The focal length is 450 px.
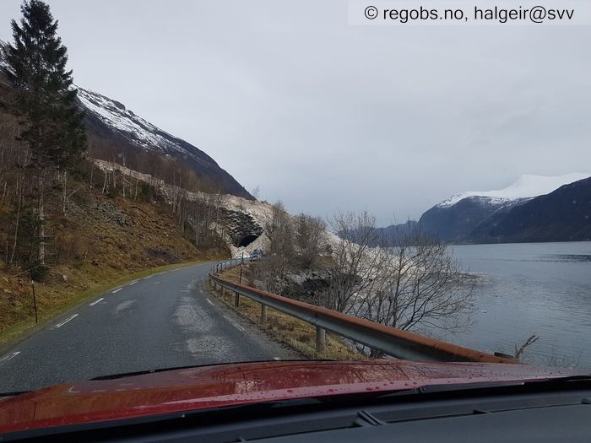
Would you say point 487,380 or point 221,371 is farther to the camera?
point 221,371

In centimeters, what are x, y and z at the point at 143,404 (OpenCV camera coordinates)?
(-74, 90, 220)

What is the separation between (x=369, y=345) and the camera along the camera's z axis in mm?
5734

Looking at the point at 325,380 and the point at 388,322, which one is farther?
the point at 388,322

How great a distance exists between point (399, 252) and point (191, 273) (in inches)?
643

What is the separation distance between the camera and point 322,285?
1593 inches

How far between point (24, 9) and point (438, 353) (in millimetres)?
28986

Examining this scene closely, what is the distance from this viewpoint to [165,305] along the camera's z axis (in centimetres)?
1391

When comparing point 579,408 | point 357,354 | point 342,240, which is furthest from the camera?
point 342,240

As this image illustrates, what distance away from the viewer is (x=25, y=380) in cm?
575

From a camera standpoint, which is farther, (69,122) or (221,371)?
(69,122)

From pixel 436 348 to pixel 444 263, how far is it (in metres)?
15.9

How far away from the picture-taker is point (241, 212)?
74.6 meters

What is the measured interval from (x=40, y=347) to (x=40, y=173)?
63.7 feet

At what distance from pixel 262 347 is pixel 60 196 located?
35233mm

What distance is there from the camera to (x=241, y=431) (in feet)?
6.40

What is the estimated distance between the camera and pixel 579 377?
2.77 m

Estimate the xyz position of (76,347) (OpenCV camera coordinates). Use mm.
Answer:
(-3824, 2196, 7820)

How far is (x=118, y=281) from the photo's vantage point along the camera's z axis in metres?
27.9

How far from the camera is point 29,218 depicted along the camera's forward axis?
21781 mm

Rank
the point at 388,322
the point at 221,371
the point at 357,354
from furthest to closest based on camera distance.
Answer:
the point at 388,322 → the point at 357,354 → the point at 221,371

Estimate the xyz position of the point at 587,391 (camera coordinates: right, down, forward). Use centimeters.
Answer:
(174, 101, 268)

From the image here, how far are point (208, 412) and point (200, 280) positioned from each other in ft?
80.0
